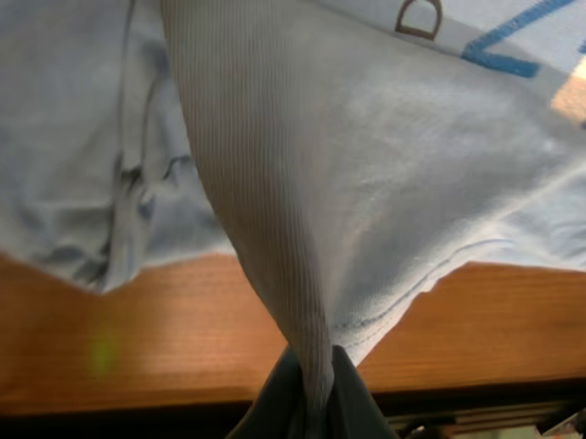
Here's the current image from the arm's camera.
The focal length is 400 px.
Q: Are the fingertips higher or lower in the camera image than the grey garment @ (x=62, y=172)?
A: lower
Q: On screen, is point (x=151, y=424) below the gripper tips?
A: yes
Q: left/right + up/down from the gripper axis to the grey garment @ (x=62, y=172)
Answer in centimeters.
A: 7.9 left, then 3.1 up
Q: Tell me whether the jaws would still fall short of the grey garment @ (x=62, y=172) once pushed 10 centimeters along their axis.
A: no
